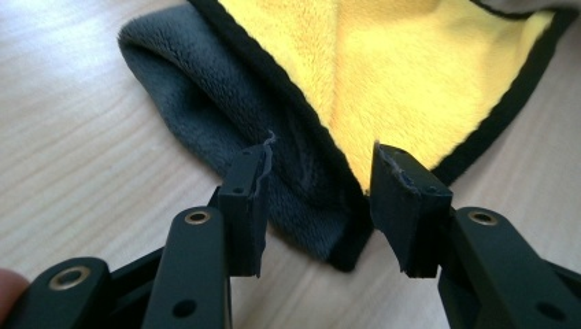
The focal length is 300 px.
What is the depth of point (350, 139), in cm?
13.5
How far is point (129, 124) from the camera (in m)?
0.139
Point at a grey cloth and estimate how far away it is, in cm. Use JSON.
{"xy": [222, 108], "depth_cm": 13.0}
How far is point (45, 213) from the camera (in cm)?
11.5
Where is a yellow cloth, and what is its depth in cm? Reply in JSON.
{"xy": [402, 67], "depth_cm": 17.1}
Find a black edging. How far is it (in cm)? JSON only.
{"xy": [469, 151], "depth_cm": 13.8}
